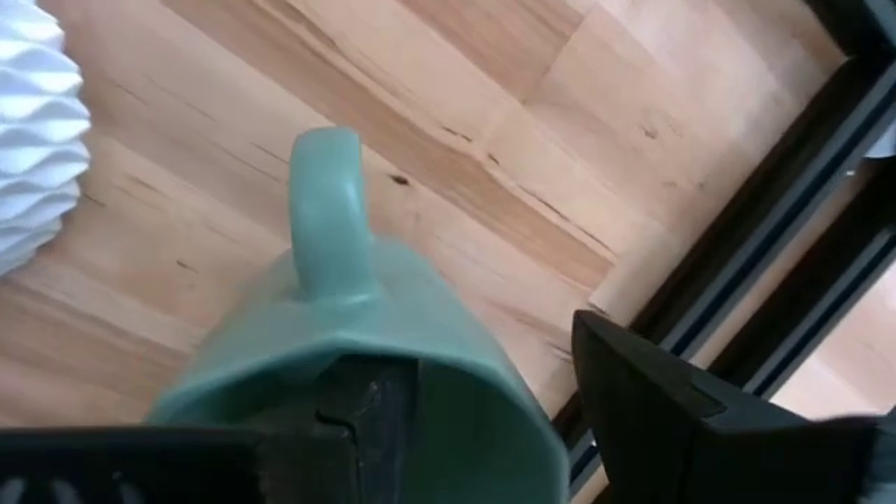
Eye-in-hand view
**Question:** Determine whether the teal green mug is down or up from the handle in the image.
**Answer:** Down

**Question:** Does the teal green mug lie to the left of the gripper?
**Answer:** Yes

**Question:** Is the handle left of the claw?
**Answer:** Yes

